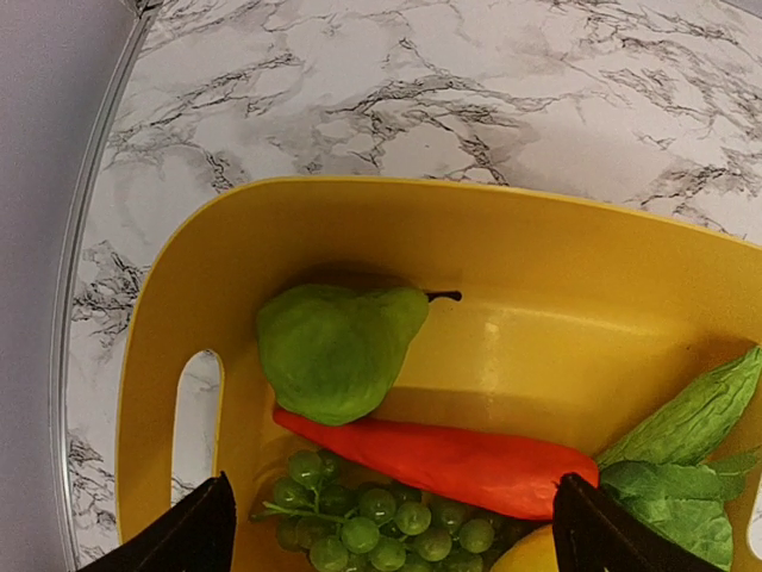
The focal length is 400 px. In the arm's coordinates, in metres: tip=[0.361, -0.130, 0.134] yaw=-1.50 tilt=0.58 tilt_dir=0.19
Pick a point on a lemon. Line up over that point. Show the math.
Lemon: pixel (536, 555)
Going straight down, the gripper lands at: (408, 429)
Gap right in the picture ~ 0.060 m
Gap up in the picture ~ -0.059 m
Picture right, in the arm's axes = (cos(yaw), sin(yaw)) = (cos(-1.50), sin(-1.50)) = (0.071, -0.997)
Picture up, in the arm's axes = (-sin(yaw), cos(yaw)) = (0.997, 0.071)
Move = gap right * picture right + gap up * picture up = 0.060 * (0.071, -0.997) + (-0.059) * (0.997, 0.071) = (-0.055, -0.064) m
New position = tip + move = (0.361, -0.130) + (-0.055, -0.064) = (0.306, -0.194) m
Distance to move = sqrt((-0.055)**2 + (-0.064)**2) = 0.084 m
Lined up to begin with (within 0.02 m)? 0.084 >= 0.02, so no
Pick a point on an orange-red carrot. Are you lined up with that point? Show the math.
Orange-red carrot: pixel (441, 460)
Going straight down, the gripper lands at: (408, 429)
Gap right in the picture ~ 0.016 m
Gap up in the picture ~ -0.014 m
Picture right, in the arm's axes = (cos(yaw), sin(yaw)) = (cos(-1.50), sin(-1.50)) = (0.071, -0.997)
Picture up, in the arm's axes = (-sin(yaw), cos(yaw)) = (0.997, 0.071)
Move = gap right * picture right + gap up * picture up = 0.016 * (0.071, -0.997) + (-0.014) * (0.997, 0.071) = (-0.013, -0.017) m
New position = tip + move = (0.361, -0.130) + (-0.013, -0.017) = (0.348, -0.147) m
Distance to move = sqrt((-0.013)**2 + (-0.017)**2) = 0.021 m
Lined up (within 0.02 m)? 0.021 >= 0.02, so no
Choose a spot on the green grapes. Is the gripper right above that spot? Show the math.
Green grapes: pixel (381, 524)
Going straight down, the gripper lands at: (408, 429)
Gap right in the picture ~ -0.014 m
Gap up in the picture ~ -0.049 m
Picture right, in the arm's axes = (cos(yaw), sin(yaw)) = (cos(-1.50), sin(-1.50)) = (0.071, -0.997)
Picture up, in the arm's axes = (-sin(yaw), cos(yaw)) = (0.997, 0.071)
Move = gap right * picture right + gap up * picture up = -0.014 * (0.071, -0.997) + (-0.049) * (0.997, 0.071) = (-0.050, 0.010) m
New position = tip + move = (0.361, -0.130) + (-0.050, 0.010) = (0.311, -0.120) m
Distance to move = sqrt((-0.050)**2 + 0.010**2) = 0.051 m
Lined up (within 0.02 m)? 0.051 >= 0.02, so no
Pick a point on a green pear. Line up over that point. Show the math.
Green pear: pixel (333, 353)
Going straight down, the gripper lands at: (408, 429)
Gap right in the picture ~ -0.027 m
Gap up in the picture ~ 0.038 m
Picture right, in the arm's axes = (cos(yaw), sin(yaw)) = (cos(-1.50), sin(-1.50)) = (0.071, -0.997)
Picture up, in the arm's axes = (-sin(yaw), cos(yaw)) = (0.997, 0.071)
Move = gap right * picture right + gap up * picture up = -0.027 * (0.071, -0.997) + 0.038 * (0.997, 0.071) = (0.036, 0.030) m
New position = tip + move = (0.361, -0.130) + (0.036, 0.030) = (0.397, -0.100) m
Distance to move = sqrt(0.036**2 + 0.030**2) = 0.047 m
Lined up to begin with (within 0.02 m)? 0.047 >= 0.02, so no
